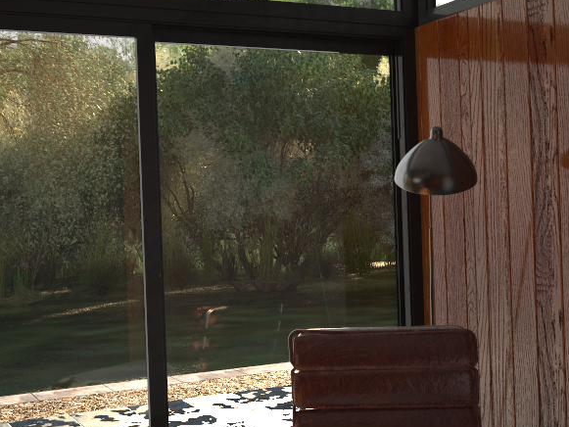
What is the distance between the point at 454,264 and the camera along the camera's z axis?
3.25 m

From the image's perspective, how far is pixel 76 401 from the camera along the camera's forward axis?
283cm

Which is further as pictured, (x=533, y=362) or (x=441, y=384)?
(x=533, y=362)

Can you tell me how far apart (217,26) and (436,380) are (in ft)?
4.65

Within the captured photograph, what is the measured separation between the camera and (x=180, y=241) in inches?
120

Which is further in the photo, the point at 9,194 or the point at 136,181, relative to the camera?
the point at 136,181

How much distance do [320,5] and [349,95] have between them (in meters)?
0.36

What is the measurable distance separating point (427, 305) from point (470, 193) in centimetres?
51

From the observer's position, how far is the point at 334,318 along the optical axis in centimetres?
332

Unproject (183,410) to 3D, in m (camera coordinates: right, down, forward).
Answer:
(-0.36, 0.69, 3.04)

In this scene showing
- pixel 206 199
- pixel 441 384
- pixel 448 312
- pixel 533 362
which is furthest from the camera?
pixel 448 312

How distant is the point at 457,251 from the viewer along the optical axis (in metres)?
3.24

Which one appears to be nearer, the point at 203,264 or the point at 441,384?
the point at 441,384

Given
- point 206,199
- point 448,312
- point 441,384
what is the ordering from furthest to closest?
point 448,312
point 206,199
point 441,384

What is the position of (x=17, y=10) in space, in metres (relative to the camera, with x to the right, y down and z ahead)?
(-0.85, -0.64, 2.74)

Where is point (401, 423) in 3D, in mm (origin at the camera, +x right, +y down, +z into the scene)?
(356, 643, 2662)

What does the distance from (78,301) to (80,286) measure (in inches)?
1.9

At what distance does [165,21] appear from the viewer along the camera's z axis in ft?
9.72

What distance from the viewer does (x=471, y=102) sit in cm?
314

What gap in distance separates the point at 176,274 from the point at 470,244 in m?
1.07

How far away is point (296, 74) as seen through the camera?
3262 millimetres

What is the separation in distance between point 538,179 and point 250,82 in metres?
1.07

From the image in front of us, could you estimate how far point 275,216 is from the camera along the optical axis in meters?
3.21
